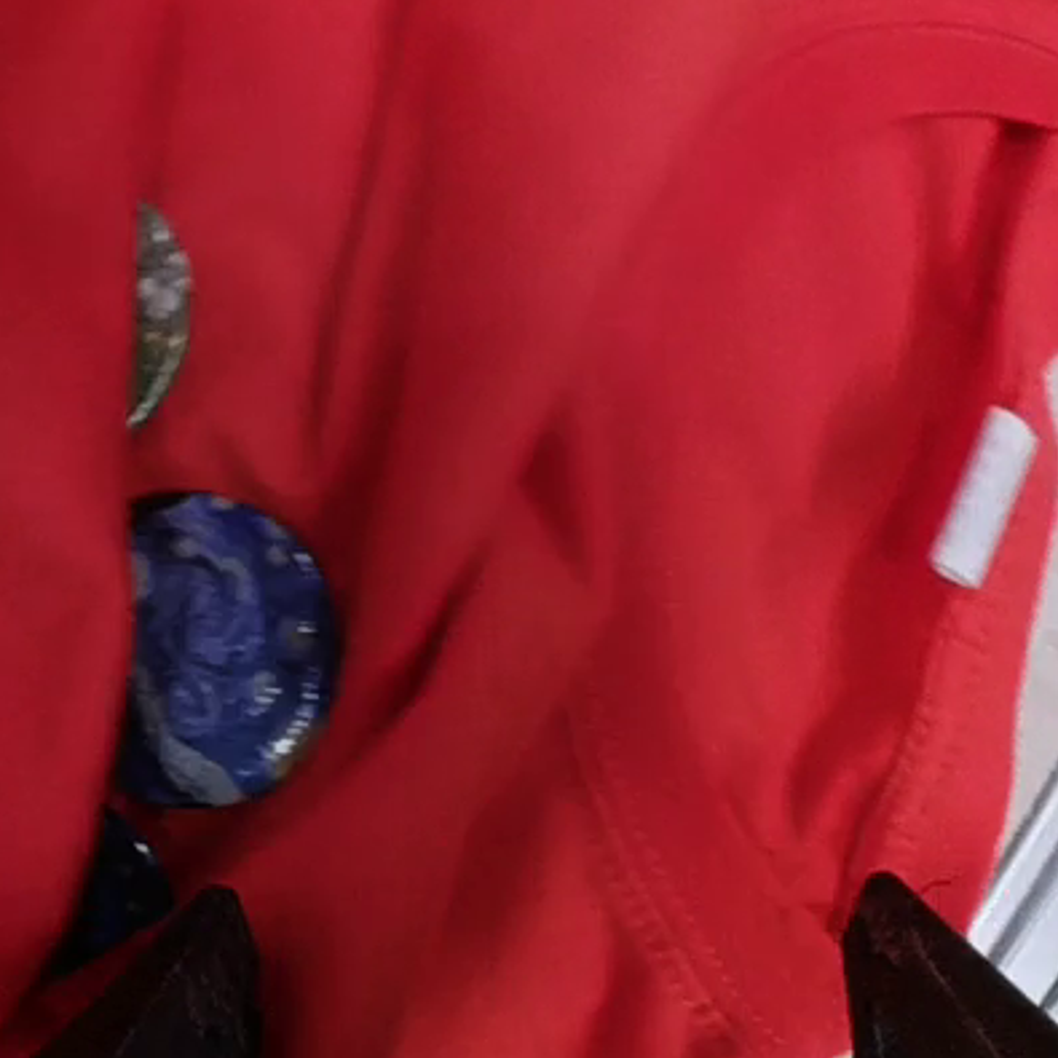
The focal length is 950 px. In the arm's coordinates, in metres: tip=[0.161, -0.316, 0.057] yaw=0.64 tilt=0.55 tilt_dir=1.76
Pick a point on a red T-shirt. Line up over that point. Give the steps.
Red T-shirt: at (636, 180)
Spot straight below the gripper: (486, 834)
Gap right in the image ≈ 0.014 m
Gap up in the image ≈ 0.084 m
Image right, in the arm's axes = (cos(yaw), sin(yaw)) = (cos(0.64), sin(0.64)) = (0.802, 0.597)
Image up, in the arm's axes = (-sin(yaw), cos(yaw)) = (-0.597, 0.802)
Move = gap right · image right + gap up · image up = 0.014 · (0.802, 0.597) + 0.084 · (-0.597, 0.802) = (-0.039, 0.076) m
Target = tip + move = (0.161, -0.316) + (-0.039, 0.076) = (0.122, -0.240) m
Distance to move = √((-0.039)² + 0.076²) = 0.085 m
Lined up before the move (within 0.02 m)? 0.085 ≥ 0.02, so no
